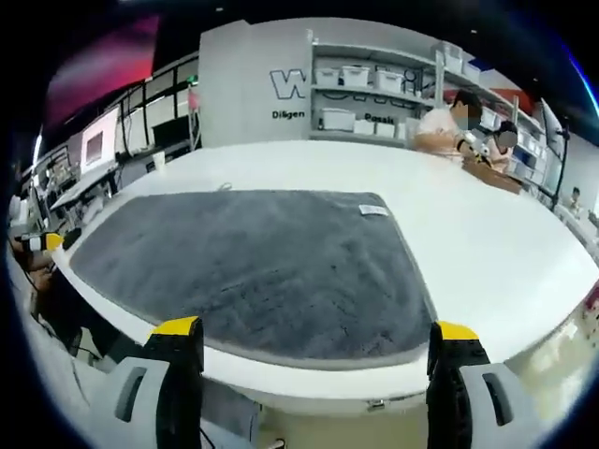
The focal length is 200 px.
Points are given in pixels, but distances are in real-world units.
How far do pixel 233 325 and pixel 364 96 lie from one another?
2.964 meters

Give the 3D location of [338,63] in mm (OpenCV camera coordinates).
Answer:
(369, -2296, 1928)

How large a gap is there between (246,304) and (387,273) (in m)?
0.160

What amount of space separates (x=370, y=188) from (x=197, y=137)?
116.15 inches

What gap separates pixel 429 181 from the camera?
54.2cm

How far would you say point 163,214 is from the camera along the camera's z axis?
1.121ft

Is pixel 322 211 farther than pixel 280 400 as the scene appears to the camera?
Yes

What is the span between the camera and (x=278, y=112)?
2432mm

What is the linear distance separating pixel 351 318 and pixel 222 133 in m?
3.161

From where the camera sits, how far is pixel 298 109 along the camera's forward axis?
94.54 inches

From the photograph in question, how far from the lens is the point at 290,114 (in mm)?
2444

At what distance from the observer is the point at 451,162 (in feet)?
3.062

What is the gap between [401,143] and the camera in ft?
7.047

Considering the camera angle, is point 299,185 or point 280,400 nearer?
point 280,400

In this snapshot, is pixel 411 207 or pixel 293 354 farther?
pixel 411 207

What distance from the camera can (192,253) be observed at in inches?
9.56

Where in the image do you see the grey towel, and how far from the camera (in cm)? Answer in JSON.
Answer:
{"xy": [253, 267], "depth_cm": 22.8}

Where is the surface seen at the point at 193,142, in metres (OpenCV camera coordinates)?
(-1.772, -1.358, 2.376)
